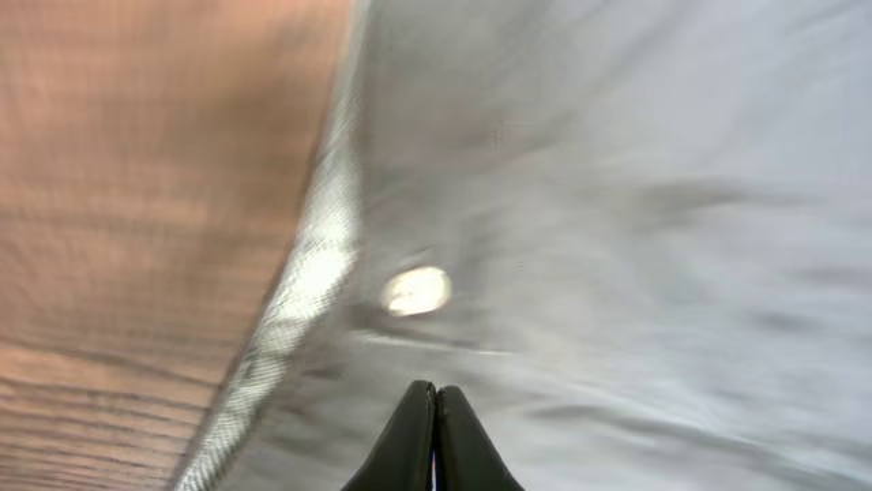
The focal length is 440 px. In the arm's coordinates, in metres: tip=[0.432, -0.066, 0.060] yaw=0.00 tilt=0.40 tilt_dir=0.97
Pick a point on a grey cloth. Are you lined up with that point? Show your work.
Grey cloth: at (619, 143)
Where the gripper would land: (391, 315)
Gap right in the image ≈ 0.090 m
Gap up in the image ≈ 0.064 m
Image right, in the arm's axes = (cos(yaw), sin(yaw)) = (cos(0.00), sin(0.00)) = (1.000, 0.000)
Image up, in the arm's axes = (-sin(yaw), cos(yaw)) = (0.000, 1.000)
Move = gap right * image right + gap up * image up = 0.090 * (1.000, 0.000) + 0.064 * (0.000, 1.000) = (0.090, 0.064) m
Target = tip + move = (0.432, -0.066) + (0.090, 0.064) = (0.522, -0.002) m
Distance to move = sqrt(0.090^2 + 0.064^2) = 0.110 m
Lined up (within 0.02 m)? 0.110 >= 0.02, so no
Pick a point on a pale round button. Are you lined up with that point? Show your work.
Pale round button: at (416, 293)
Where the gripper would land: (391, 315)
Gap right in the image ≈ 0.009 m
Gap up in the image ≈ 0.008 m
Image right, in the arm's axes = (cos(yaw), sin(yaw)) = (cos(0.00), sin(0.00)) = (1.000, 0.000)
Image up, in the arm's axes = (-sin(yaw), cos(yaw)) = (0.000, 1.000)
Move = gap right * image right + gap up * image up = 0.009 * (1.000, 0.000) + 0.008 * (0.000, 1.000) = (0.009, 0.008) m
Target = tip + move = (0.432, -0.066) + (0.009, 0.008) = (0.441, -0.058) m
Distance to move = sqrt(0.009^2 + 0.008^2) = 0.012 m
Lined up (within 0.02 m)? 0.012 < 0.02, so yes
